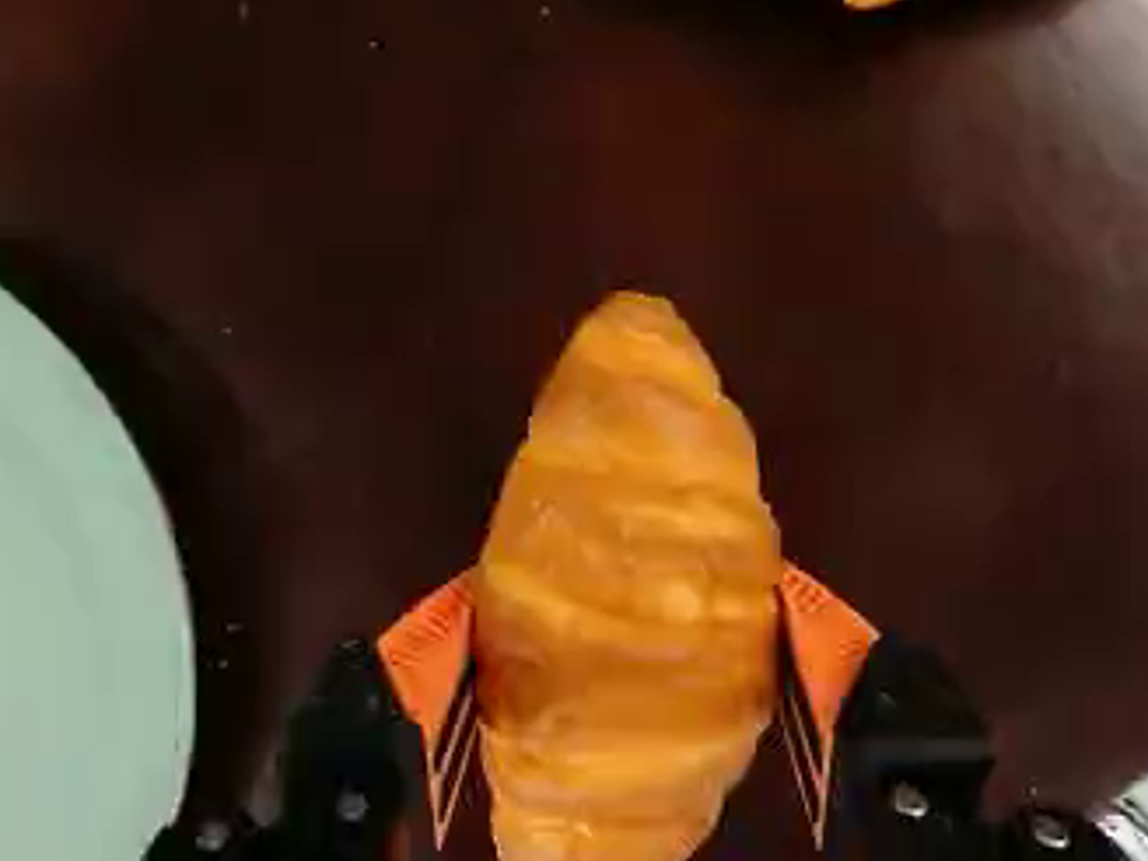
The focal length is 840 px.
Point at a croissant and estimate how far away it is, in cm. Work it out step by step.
Position in the image: (631, 565)
Edge pixels: (477, 625), (771, 640)
Apparent span = sqrt((771 - 477)^2 + (640 - 625)^2) = 294 px
Actual span: about 5.7 cm
Distance = focal length * actual span / apparent span = 840 * 5.7 / 294 = 16.3 cm
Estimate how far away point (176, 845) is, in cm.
11.7
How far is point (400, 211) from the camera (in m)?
0.230
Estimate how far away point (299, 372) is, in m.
0.233
